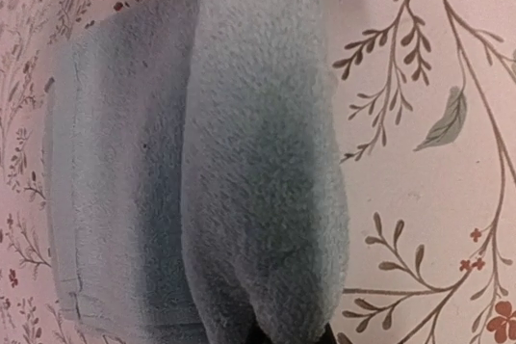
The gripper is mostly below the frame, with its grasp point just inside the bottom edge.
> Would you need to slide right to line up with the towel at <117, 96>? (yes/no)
No.
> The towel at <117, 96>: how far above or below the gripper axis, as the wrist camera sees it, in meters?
up by 0.06
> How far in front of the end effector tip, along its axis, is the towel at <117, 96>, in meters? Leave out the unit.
0.08
